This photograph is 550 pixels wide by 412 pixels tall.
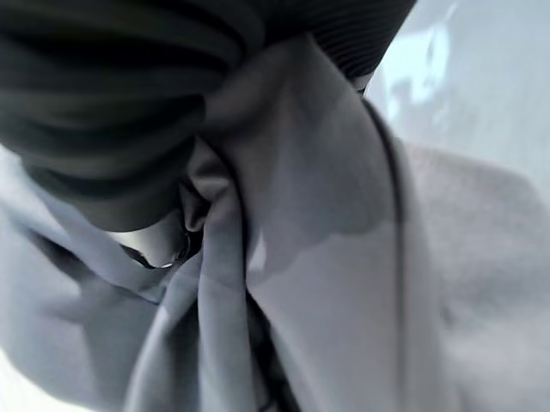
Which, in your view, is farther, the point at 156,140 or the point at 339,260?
the point at 339,260

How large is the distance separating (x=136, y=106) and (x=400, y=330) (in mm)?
81

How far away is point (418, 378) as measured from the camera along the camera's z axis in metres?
0.085

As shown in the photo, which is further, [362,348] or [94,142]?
[362,348]

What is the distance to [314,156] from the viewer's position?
0.238 ft

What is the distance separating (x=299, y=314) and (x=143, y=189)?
2.13 inches

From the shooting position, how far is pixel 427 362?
0.290 feet

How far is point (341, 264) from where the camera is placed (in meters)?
0.075

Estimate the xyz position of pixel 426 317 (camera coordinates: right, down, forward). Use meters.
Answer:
(0.051, 0.030, 0.084)

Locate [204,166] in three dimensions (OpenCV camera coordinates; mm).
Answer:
(-16, -15, 76)

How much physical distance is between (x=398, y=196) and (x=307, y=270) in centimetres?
3.3

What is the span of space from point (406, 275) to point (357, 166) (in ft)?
0.112

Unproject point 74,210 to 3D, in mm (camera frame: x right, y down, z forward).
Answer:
(-65, -3, 95)

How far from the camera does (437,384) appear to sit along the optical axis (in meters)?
0.099

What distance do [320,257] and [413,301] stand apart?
0.099ft

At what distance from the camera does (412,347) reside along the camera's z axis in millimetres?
79

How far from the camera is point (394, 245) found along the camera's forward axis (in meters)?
0.076

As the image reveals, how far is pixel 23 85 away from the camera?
0.035m

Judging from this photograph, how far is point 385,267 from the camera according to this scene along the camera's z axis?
75 mm

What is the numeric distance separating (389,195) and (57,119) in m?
0.076

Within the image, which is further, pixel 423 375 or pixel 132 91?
pixel 423 375
